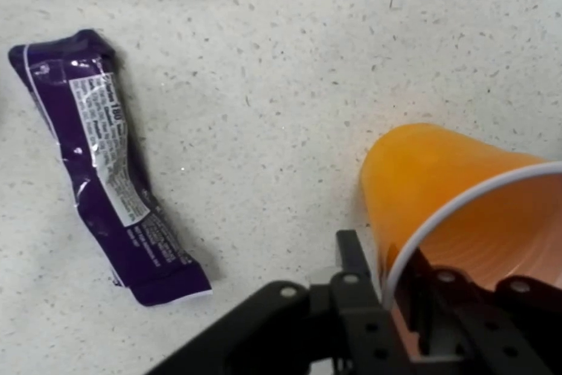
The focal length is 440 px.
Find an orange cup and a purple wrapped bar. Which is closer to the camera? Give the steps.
Orange cup: pixel (418, 175), depth ≈ 15.5 cm
Purple wrapped bar: pixel (92, 163), depth ≈ 20.0 cm
Compare the depths: 15.5 < 20.0
Closer to the camera: orange cup
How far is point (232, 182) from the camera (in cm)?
24.3
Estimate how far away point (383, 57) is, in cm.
21.9
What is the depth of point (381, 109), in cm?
23.1
